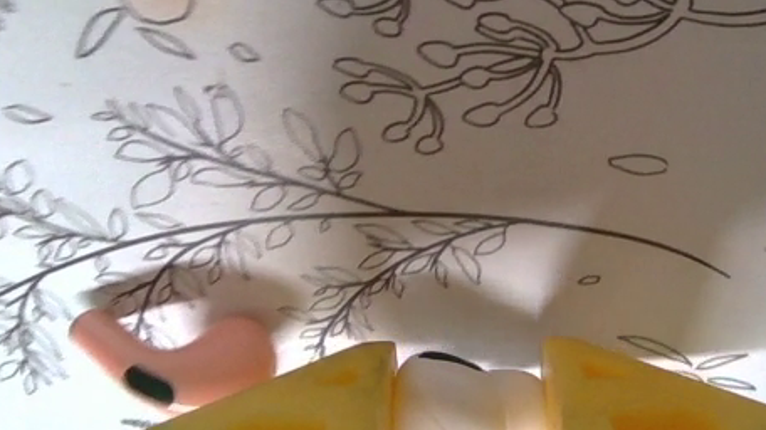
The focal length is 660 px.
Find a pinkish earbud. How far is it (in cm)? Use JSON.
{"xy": [172, 353], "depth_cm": 9.2}
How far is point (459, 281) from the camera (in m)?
0.091
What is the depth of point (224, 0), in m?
0.072
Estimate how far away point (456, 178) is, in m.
0.082
